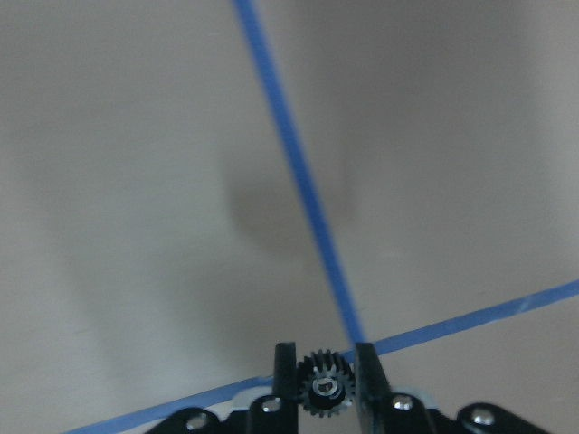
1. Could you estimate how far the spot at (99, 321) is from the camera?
That's 22.4 centimeters.
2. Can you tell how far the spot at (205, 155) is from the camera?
I'd say 21.2 centimeters.
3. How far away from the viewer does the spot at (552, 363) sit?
It's about 25.2 centimeters away.
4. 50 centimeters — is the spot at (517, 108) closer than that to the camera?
yes
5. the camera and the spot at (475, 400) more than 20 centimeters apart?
yes
